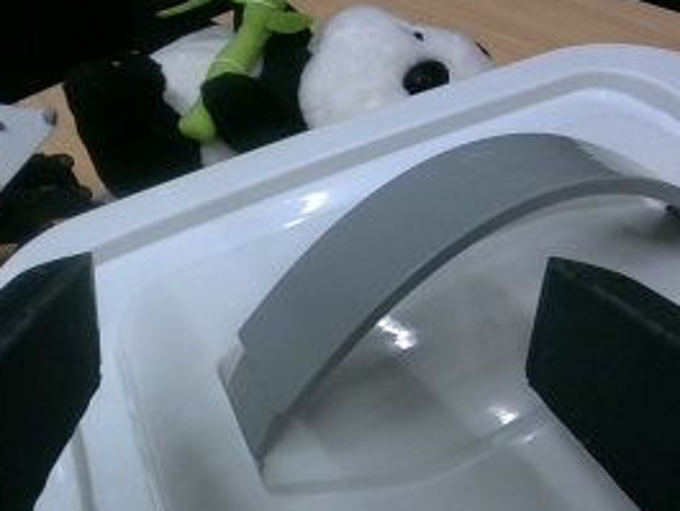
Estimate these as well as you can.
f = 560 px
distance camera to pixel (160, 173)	268 mm.
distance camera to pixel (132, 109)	246 mm.
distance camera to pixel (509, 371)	138 mm.
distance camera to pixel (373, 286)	110 mm.
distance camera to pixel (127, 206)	169 mm.
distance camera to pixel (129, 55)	245 mm.
